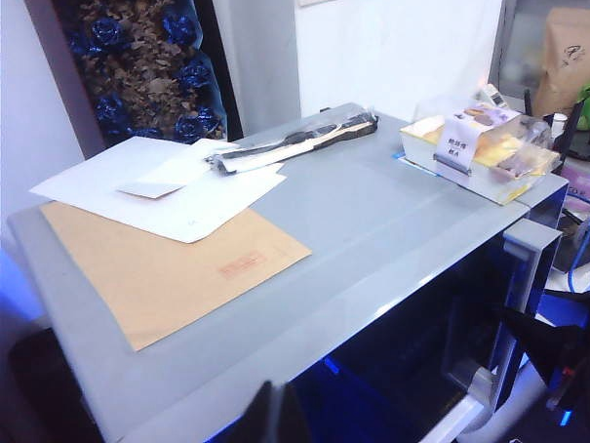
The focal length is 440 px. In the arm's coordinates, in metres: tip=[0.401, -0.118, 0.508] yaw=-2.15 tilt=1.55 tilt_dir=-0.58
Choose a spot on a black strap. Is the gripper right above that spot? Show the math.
Black strap: at (294, 145)
Where the gripper would land: below the picture
Offset right in the picture ≈ -0.035 m
Offset up in the picture ≈ 0.407 m
Picture right, in the arm's axes = (cos(yaw), sin(yaw)) = (cos(-2.15), sin(-2.15)) = (-0.547, -0.837)
Picture up, in the arm's axes = (-sin(yaw), cos(yaw)) = (0.837, -0.547)
Move = offset right × picture right + offset up × picture up = -0.035 × (-0.547, -0.837) + 0.407 × (0.837, -0.547) = (0.360, -0.193) m
Target = tip + move = (0.401, -0.118) + (0.360, -0.193) = (0.761, -0.311) m
Distance to move = √(0.360² + (-0.193)²) = 0.408 m
Lined up (within 0.02 m)? 0.408 ≥ 0.02, so no
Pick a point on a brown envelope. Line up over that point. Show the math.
Brown envelope: at (167, 258)
Where the gripper would land: below the picture
Offset right in the picture ≈ -0.126 m
Offset up in the picture ≈ 0.222 m
Picture right, in the arm's axes = (cos(yaw), sin(yaw)) = (cos(-2.15), sin(-2.15)) = (-0.547, -0.837)
Picture up, in the arm's axes = (-sin(yaw), cos(yaw)) = (0.837, -0.547)
Move = offset right × picture right + offset up × picture up = -0.126 × (-0.547, -0.837) + 0.222 × (0.837, -0.547) = (0.255, -0.016) m
Target = tip + move = (0.401, -0.118) + (0.255, -0.016) = (0.656, -0.134) m
Distance to move = √(0.255² + (-0.016)²) = 0.256 m
Lined up before moving (within 0.02 m)? 0.256 ≥ 0.02, so no
